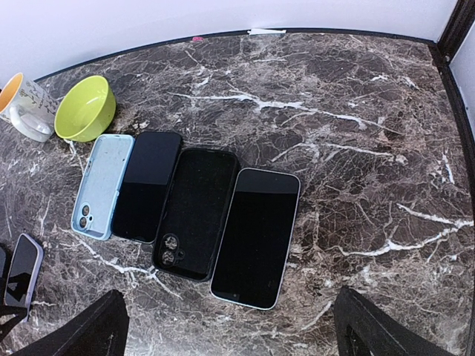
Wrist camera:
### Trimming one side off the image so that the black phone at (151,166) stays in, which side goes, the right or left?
Right

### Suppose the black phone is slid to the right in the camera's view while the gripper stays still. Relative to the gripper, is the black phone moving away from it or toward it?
Toward it

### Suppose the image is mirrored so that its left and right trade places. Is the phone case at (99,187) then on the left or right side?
Right

